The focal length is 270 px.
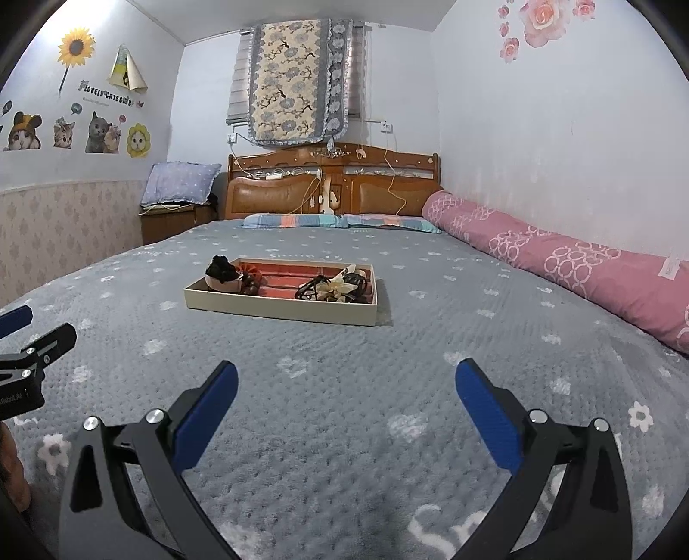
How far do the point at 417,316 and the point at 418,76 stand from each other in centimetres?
238.0

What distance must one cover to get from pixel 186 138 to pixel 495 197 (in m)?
2.55

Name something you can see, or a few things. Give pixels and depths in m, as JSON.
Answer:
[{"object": "grey blanket", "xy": [327, 388], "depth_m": 0.251}]

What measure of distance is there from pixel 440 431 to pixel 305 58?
2.56m

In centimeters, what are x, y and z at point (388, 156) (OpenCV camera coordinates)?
(35.4, -103.4, 199.1)

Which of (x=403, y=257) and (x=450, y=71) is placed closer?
(x=403, y=257)

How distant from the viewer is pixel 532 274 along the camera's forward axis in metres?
0.69

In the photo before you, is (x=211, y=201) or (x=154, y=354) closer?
(x=154, y=354)

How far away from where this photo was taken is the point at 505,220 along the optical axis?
1085 mm

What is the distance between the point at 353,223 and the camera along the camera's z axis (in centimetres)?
163.9

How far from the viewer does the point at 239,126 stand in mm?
1892

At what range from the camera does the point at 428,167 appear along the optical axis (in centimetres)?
202.8

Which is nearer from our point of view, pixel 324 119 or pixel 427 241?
pixel 427 241

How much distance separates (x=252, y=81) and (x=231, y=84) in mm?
258

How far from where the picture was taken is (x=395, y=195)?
194.3cm

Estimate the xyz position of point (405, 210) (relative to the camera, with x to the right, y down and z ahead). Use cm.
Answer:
(46.0, -54.7, 194.5)

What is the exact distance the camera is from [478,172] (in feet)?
4.66

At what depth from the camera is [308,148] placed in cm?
195.7
